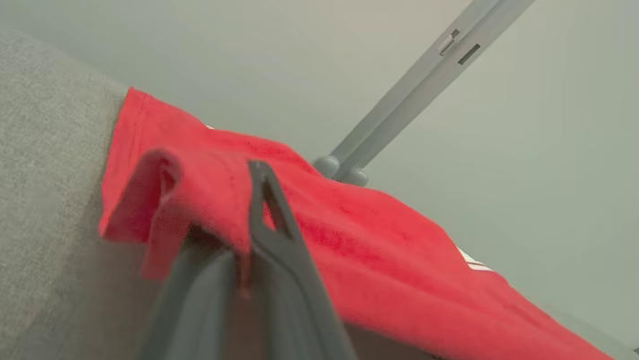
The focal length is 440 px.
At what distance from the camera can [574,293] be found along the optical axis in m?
0.99

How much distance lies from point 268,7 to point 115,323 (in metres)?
0.47

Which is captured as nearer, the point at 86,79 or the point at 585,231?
the point at 86,79

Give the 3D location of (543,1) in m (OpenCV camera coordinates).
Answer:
(0.277, -0.224, 0.593)

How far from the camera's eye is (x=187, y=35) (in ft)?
1.82

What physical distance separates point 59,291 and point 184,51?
0.47 m

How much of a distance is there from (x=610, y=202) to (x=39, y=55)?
0.88 metres

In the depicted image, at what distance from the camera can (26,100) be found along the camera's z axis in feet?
0.72

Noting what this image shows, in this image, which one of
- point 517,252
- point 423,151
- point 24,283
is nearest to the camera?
point 24,283

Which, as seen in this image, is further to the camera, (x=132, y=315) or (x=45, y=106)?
(x=45, y=106)

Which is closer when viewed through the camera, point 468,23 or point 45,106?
point 45,106

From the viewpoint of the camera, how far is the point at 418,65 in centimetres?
63.7

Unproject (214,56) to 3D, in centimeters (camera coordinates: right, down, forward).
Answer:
(-14.2, -17.0, 58.1)

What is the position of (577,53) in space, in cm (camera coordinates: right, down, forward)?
(33.8, -16.9, 64.4)

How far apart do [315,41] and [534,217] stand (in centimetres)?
50.9

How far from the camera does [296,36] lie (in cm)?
58.0

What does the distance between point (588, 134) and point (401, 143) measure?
0.890 feet

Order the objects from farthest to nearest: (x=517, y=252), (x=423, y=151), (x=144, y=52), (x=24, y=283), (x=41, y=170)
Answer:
(x=517, y=252) → (x=423, y=151) → (x=144, y=52) → (x=41, y=170) → (x=24, y=283)

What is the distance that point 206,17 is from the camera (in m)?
0.54

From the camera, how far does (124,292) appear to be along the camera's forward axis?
18.6 cm

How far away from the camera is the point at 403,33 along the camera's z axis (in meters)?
0.60

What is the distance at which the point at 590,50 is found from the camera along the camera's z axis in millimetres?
642

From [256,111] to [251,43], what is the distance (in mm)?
107
